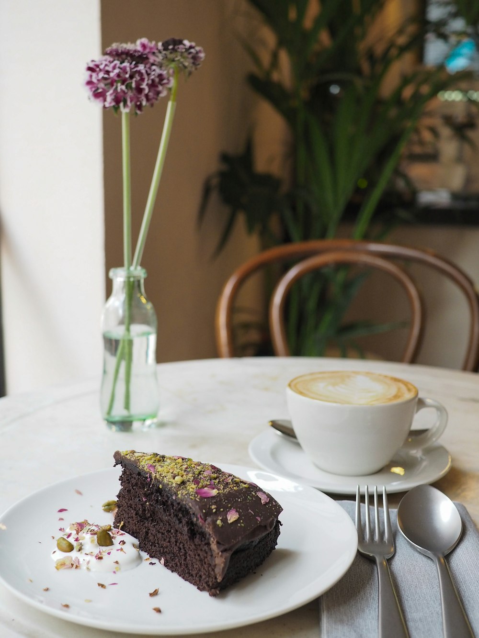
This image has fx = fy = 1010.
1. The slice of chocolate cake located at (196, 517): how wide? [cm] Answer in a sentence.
A gripper closing on the slice of chocolate cake located at (196, 517) needs an opening of about 6.8 centimetres.
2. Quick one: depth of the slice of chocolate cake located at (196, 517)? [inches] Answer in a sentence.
The slice of chocolate cake located at (196, 517) has a depth from the camera of 23.9 inches.
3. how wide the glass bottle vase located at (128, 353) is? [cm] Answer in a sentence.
To grasp the glass bottle vase located at (128, 353), the gripper must open about 4.3 centimetres.
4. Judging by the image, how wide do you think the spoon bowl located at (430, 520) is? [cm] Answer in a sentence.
The real-world width of the spoon bowl located at (430, 520) is close to 3.8 centimetres.
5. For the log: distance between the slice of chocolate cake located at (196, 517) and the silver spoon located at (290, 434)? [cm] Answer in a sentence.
The segment joining the slice of chocolate cake located at (196, 517) and the silver spoon located at (290, 434) has a length of 21.4 centimetres.
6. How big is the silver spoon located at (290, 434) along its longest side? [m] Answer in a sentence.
The object referred to as the silver spoon located at (290, 434) is roughly 0.127 metres long.
